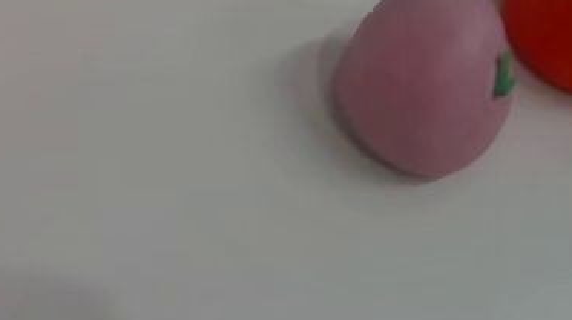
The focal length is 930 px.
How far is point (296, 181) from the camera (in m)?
0.314
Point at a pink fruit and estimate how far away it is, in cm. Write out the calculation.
Position in the image: (424, 78)
Endpoints: (359, 27), (504, 123)
Size in pixels = √((504 − 359)² + (123 − 27)²) = 174 px
Actual size ≈ 6.1 cm
Depth = focal length × actual size ÷ size in pixels = 930 × 6.1 ÷ 174 = 32.6 cm
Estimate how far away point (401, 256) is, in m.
0.317
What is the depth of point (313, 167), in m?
0.320
